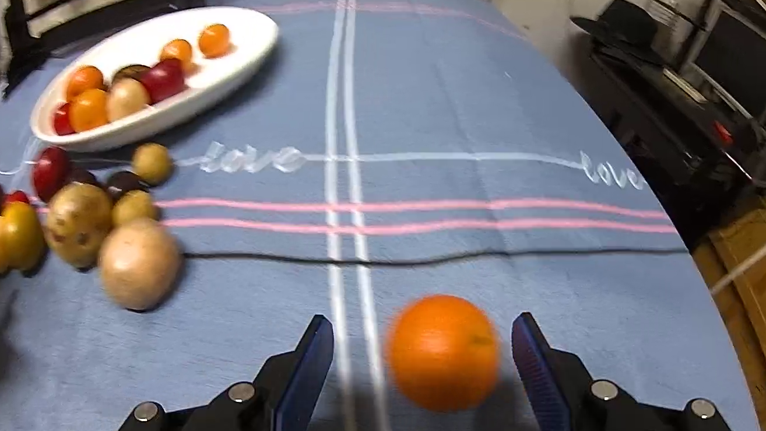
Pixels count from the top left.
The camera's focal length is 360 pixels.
Is the orange @ (441, 342)'s width under 7 centimetres?

yes

If I drew a straight line from the orange @ (441, 342) to the tan fruit @ (139, 258), how long would it be? Round it.

Somewhere around 13 centimetres.

Say the depth of the tan fruit @ (139, 258). Round it.

Somewhere near 12 centimetres.

farther from camera: the orange @ (441, 342) or the white oval plate?

The white oval plate is the farther one.

